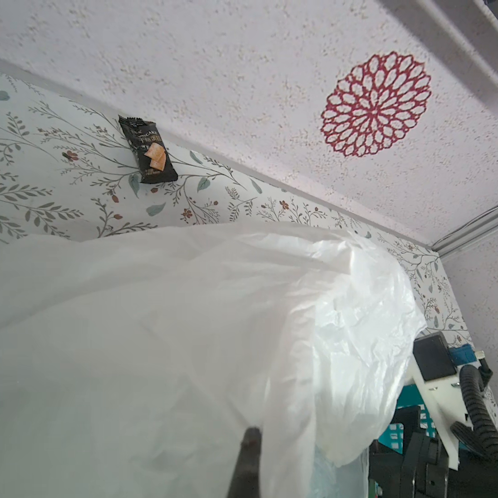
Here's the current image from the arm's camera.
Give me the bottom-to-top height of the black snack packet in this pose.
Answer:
3.4 centimetres
